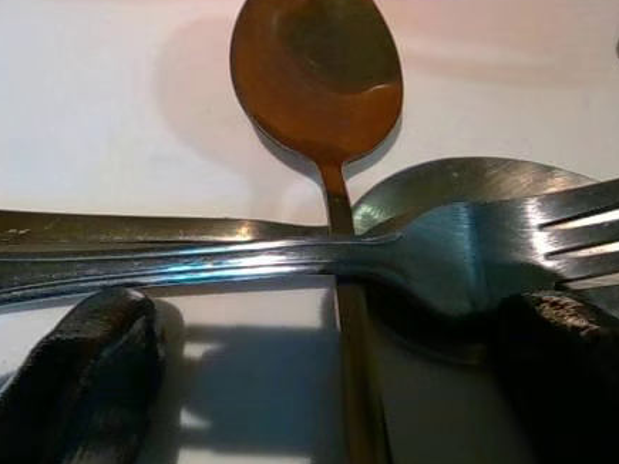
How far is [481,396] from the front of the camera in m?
0.098

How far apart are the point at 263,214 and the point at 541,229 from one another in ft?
0.175

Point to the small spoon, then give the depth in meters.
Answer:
[319, 54], 0.125 meters

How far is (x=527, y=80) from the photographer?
15.3cm

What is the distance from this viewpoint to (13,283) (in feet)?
0.329

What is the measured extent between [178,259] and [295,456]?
0.133 ft

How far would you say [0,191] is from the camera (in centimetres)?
11.8

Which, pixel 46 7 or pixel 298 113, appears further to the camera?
pixel 46 7

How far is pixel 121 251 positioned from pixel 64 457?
52 mm

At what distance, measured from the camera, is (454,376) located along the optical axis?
99mm

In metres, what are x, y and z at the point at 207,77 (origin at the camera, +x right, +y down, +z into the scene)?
(-0.026, -0.039, 0.149)

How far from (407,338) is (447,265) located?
0.048 ft

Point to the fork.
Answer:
[510, 239]

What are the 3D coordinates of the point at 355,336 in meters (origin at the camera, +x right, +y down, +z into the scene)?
(0.008, 0.018, 0.098)

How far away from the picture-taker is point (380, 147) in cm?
13.3

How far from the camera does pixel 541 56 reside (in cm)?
16.1

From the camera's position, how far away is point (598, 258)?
10.9 centimetres

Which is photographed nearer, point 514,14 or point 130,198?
point 130,198

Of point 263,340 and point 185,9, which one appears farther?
point 185,9
